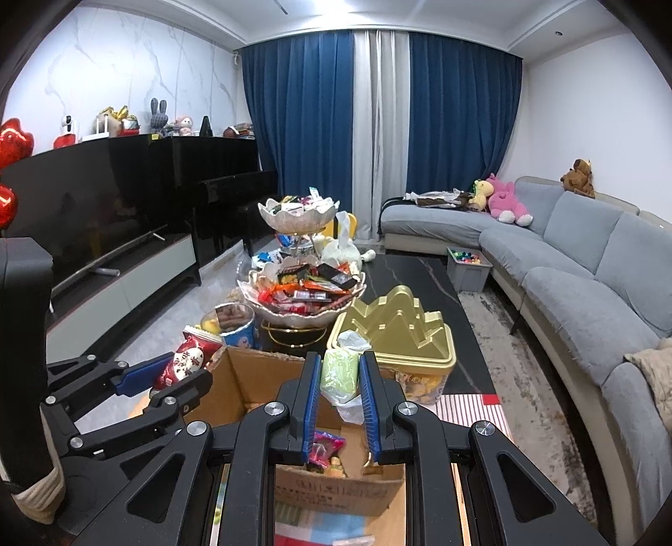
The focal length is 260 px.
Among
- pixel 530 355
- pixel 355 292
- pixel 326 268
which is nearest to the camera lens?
pixel 355 292

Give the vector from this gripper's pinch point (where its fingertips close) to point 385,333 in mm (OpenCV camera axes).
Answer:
(66, 29, 247)

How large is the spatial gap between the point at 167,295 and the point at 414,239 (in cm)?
183.4

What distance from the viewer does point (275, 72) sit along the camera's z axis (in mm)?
1967

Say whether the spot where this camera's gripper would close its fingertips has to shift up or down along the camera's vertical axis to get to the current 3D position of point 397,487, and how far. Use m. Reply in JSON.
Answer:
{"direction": "down", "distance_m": 0.133}

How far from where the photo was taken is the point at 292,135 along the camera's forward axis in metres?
2.252

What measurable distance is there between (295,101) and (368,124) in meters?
0.797

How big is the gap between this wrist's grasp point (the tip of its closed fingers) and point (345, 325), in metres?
0.277

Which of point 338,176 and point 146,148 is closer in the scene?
point 146,148

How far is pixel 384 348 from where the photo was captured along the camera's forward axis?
379 millimetres

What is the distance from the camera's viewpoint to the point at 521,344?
1093mm

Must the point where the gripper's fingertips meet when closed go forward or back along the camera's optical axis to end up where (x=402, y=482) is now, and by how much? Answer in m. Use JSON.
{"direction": "forward", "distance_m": 0.035}

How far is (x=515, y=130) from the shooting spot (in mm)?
1906

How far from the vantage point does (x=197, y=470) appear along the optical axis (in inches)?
1.86

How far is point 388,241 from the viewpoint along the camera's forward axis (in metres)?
1.879

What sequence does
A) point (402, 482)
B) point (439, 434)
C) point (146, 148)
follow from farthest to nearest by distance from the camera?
point (146, 148) → point (402, 482) → point (439, 434)

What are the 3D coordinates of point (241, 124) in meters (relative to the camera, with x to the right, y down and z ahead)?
(-1.025, -1.725, 2.166)

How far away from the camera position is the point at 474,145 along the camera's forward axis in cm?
207.3

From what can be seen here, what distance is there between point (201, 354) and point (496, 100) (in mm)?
3044

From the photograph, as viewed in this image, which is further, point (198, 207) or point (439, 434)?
point (198, 207)

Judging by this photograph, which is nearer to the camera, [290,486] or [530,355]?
[290,486]

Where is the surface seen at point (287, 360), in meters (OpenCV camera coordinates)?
(-0.065, 0.088, 0.309)

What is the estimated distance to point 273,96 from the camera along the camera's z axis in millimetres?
2102

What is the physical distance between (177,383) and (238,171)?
8.495ft

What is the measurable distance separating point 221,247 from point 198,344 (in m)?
2.148

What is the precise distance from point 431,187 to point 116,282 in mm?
2690

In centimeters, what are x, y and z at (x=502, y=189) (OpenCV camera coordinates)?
(155.8, -95.2, 198.7)
